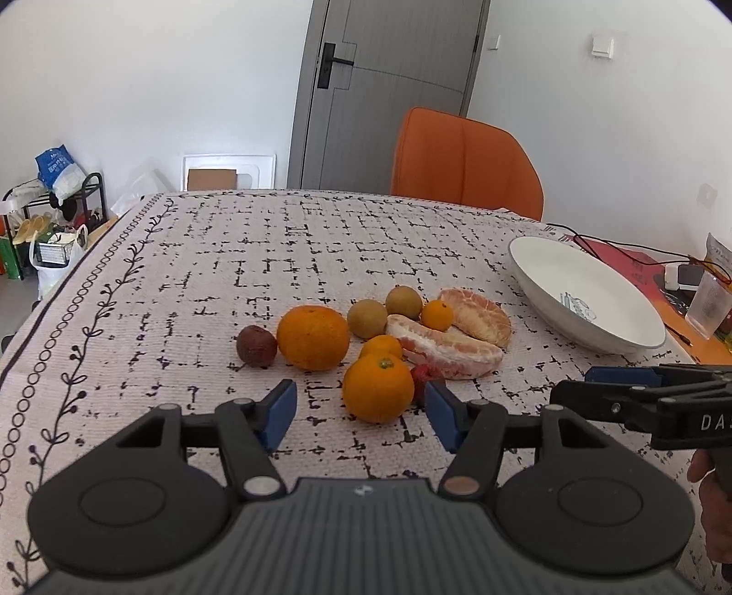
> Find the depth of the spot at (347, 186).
167.2 cm
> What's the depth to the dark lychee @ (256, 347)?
18.7 cm
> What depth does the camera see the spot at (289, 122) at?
142.3 cm
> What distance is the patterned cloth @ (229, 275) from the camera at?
26.4 cm
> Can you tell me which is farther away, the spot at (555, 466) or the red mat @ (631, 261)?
the red mat @ (631, 261)
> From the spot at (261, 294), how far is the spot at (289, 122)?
148.1 cm
